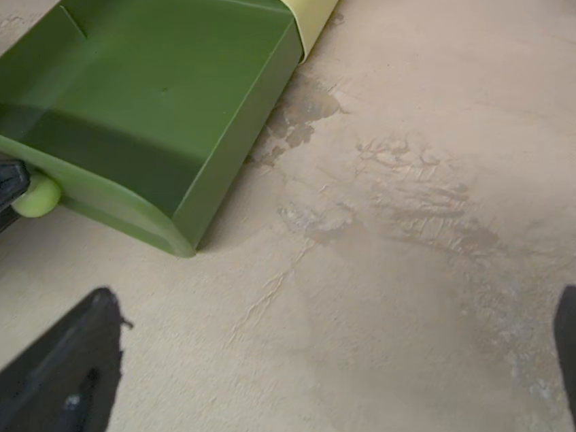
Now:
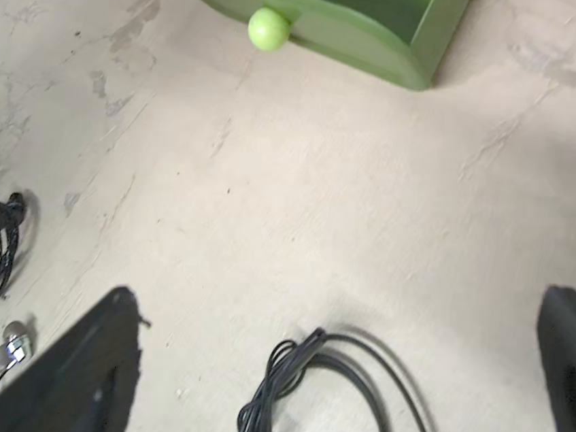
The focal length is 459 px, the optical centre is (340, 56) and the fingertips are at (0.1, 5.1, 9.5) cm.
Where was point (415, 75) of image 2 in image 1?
[182, 243]
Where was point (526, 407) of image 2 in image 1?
out of view
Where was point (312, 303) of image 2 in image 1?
out of view
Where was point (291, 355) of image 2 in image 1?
out of view
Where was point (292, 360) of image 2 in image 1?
out of view
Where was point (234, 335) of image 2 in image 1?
out of view
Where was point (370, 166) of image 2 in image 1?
[145, 339]
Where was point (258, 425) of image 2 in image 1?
out of view
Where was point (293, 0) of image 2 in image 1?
[62, 168]
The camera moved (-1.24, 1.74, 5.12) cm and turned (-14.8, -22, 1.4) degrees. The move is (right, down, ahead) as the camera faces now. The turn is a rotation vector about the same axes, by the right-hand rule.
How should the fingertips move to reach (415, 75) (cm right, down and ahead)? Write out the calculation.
In image 1: (182, 243)
Lens distortion: small, but non-square pixels can throw off triangulation
Depth by eye ≈ 22.6 cm
Right of the camera = (x - centre x) * depth / focal length = (415 - 340) * 22.6 / 459 = 3.7 cm
Down from the camera = (y - centre y) * depth / focal length = (75 - 56) * 22.6 / 459 = 0.9 cm
Offset = (right, down, depth) - fingertips = (3.7, 0.9, 22.6) - (0.1, 5.1, 9.5) = (3.6, -4.2, 13.1) cm
Between the fingers? no
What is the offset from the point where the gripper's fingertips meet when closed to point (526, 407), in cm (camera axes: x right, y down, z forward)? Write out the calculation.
In image 1: out of view, so can't triangulate
Depth by eye ≈ 17.1 cm
Right of the camera ≈ 6.9 cm
Down from the camera ≈ 12.2 cm
Offset = (right, down, depth) - fingertips = (6.9, 12.2, 17.1) - (0.1, 5.1, 9.5) = (6.8, 7.1, 7.6) cm
Between the fingers? no
